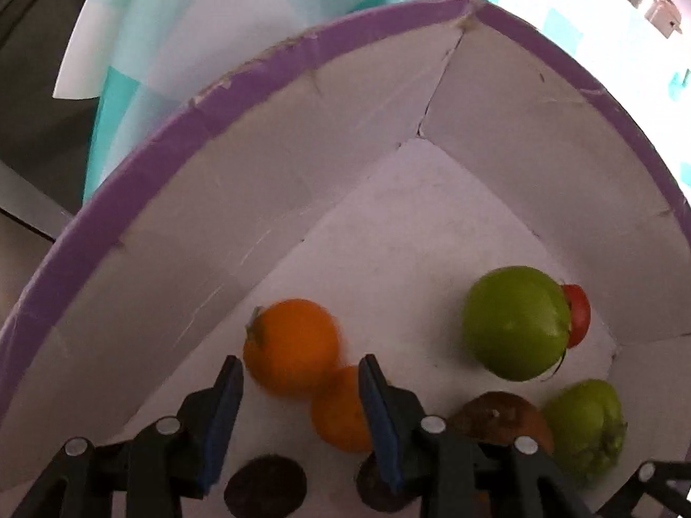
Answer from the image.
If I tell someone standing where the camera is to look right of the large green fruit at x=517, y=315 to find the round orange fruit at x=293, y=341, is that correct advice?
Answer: No.
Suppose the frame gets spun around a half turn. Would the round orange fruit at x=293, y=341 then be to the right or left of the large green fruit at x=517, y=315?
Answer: Right.
